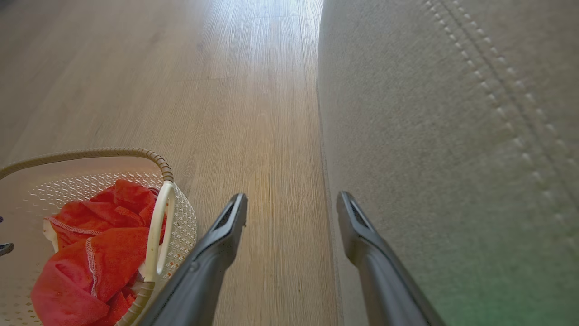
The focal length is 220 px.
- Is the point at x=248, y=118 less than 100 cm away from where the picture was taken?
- yes
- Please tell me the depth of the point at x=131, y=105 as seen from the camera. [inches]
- Around 22.8 in.
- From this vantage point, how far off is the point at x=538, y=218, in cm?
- 5.8 cm from the camera.
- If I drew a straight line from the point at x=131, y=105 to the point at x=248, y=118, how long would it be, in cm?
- It comes to 32.2 cm.
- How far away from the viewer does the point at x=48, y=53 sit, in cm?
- 74.7 cm, roughly.
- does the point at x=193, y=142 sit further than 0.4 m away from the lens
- yes
